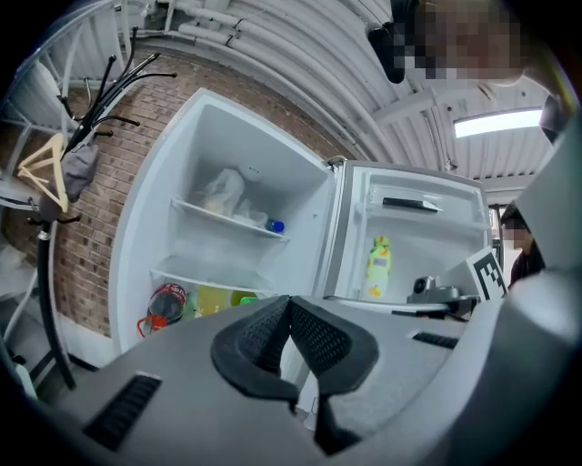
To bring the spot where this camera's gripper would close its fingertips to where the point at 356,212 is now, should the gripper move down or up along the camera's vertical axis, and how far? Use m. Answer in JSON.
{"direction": "up", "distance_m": 0.102}

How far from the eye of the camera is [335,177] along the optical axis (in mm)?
421

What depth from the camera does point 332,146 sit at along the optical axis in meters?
1.295

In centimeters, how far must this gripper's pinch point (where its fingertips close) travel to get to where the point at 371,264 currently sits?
21.6

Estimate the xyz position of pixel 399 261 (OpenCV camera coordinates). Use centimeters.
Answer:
(24.3, 6.6, 25.9)

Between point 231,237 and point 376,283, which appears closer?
point 376,283

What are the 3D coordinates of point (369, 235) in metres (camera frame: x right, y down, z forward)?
(0.182, 0.007, 0.294)

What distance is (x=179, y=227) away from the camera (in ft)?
1.635

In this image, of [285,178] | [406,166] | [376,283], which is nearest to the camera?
[376,283]

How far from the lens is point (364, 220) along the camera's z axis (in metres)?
0.303

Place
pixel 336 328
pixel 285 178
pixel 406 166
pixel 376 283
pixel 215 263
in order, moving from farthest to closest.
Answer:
pixel 215 263, pixel 285 178, pixel 406 166, pixel 376 283, pixel 336 328

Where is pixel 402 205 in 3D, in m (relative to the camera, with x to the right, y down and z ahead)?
(0.233, -0.056, 0.241)

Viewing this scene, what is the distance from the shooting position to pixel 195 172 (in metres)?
0.432

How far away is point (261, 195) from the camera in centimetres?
64.6

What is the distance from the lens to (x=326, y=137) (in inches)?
49.11

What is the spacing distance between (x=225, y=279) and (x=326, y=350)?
27.11 inches

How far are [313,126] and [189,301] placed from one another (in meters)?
1.616

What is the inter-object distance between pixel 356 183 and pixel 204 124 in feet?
1.454

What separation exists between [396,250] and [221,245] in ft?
2.244

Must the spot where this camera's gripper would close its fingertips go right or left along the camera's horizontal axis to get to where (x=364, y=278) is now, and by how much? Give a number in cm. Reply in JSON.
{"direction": "right", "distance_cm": 14.6}

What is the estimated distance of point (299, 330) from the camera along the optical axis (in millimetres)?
91

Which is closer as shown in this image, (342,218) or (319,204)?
(342,218)

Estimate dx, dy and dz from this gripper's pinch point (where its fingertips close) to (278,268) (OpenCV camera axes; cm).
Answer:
(-5.7, 9.3, 42.4)

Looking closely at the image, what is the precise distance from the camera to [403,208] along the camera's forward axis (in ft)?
0.813

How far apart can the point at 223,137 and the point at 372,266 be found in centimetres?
50.4

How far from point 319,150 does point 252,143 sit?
3.484 feet

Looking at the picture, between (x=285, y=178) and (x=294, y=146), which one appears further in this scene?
(x=285, y=178)
